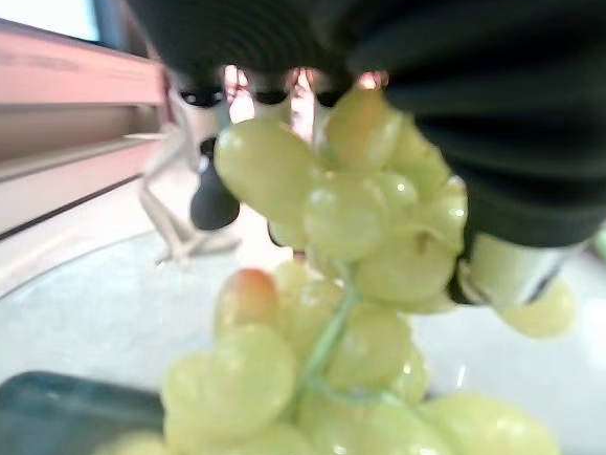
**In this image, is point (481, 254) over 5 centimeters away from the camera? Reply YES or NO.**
YES

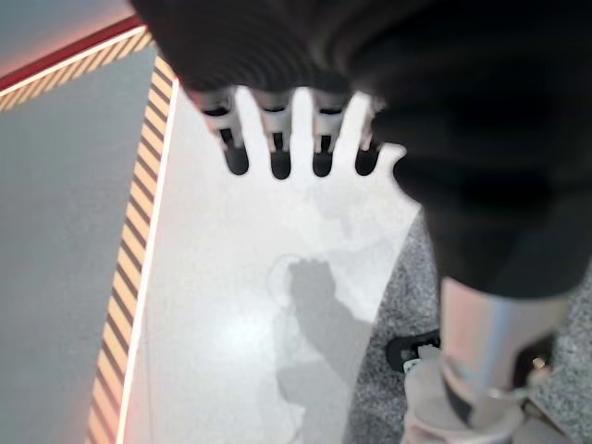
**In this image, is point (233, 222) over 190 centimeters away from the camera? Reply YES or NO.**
NO

